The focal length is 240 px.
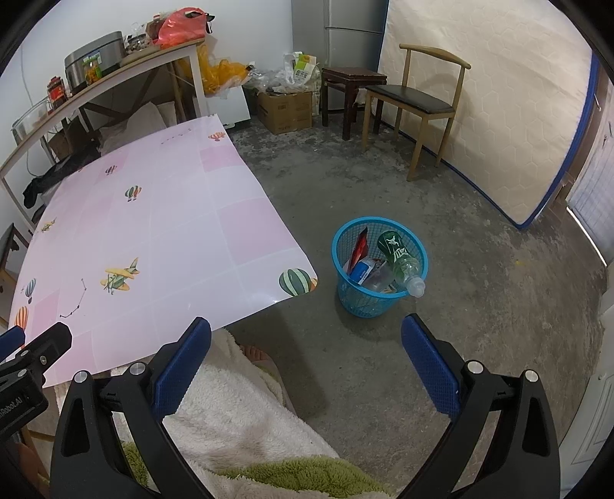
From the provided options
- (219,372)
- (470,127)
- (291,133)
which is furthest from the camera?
(291,133)

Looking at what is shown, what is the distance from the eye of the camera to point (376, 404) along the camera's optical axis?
0.527 meters

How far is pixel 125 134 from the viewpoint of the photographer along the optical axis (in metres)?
0.912

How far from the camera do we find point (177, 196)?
0.311 meters

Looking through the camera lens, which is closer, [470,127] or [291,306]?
[291,306]

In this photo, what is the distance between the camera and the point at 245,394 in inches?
8.25

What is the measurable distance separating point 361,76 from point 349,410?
1.532 metres

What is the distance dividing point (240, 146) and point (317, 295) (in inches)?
43.93

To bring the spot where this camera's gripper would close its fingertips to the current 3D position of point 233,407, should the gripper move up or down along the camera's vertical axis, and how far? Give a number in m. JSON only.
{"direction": "down", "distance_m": 0.110}

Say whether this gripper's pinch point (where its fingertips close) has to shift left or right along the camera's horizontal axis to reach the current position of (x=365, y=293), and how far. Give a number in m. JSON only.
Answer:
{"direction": "right", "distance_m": 0.137}

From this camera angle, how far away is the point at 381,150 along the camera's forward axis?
130.1cm

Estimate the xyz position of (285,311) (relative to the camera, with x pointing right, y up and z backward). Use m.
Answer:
(-0.056, -0.177, -0.709)

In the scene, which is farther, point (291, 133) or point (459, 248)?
point (291, 133)

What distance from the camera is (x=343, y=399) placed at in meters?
0.543

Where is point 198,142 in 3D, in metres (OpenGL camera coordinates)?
(-0.224, 0.236, -0.427)

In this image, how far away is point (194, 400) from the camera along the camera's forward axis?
0.167 m

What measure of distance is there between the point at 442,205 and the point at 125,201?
47.45 inches

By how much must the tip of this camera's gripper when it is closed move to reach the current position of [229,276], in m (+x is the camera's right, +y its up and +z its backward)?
(-0.074, 0.014, -0.095)

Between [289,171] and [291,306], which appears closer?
[291,306]

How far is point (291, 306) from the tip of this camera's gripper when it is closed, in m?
0.604

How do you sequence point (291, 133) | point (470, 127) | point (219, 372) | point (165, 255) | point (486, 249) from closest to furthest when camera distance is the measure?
1. point (219, 372)
2. point (165, 255)
3. point (486, 249)
4. point (470, 127)
5. point (291, 133)

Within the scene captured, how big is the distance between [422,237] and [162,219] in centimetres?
90.2

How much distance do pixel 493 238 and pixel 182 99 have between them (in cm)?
204.2

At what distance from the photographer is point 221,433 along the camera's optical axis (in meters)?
0.151

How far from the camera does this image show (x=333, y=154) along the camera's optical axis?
49.34 inches

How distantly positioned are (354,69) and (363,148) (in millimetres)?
578

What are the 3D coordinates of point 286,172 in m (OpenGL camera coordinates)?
(-0.088, 0.411, -1.150)
